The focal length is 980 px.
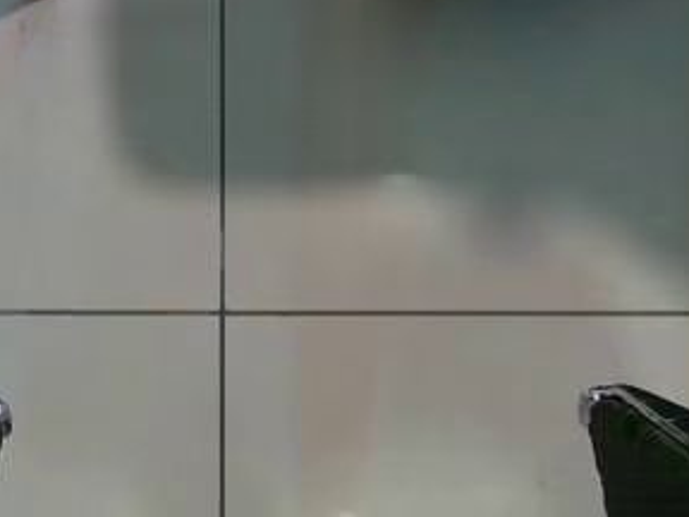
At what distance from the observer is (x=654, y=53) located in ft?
2.717

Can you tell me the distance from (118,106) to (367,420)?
27.8cm

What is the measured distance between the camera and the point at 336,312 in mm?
676

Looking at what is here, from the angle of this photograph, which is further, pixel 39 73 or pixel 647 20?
pixel 647 20

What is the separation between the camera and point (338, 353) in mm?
671

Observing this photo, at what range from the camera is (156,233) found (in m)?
0.670

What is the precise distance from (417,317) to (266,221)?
12.3 cm

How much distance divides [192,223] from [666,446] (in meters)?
0.594

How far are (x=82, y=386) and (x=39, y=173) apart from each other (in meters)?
0.152

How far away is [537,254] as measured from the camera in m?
0.718

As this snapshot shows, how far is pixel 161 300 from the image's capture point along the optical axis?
663 mm

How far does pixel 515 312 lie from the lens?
0.699m

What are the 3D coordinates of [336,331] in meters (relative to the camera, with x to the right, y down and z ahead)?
(-0.007, 0.050, 0.674)

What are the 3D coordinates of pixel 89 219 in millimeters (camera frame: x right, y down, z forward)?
(-177, -27, 666)

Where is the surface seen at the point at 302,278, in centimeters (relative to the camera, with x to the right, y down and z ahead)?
(-3.0, 1.4, 67.7)

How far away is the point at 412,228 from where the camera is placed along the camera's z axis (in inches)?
27.48

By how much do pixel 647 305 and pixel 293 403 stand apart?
10.64 inches

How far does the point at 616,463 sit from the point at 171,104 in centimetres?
61.0

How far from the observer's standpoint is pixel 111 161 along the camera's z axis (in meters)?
0.674
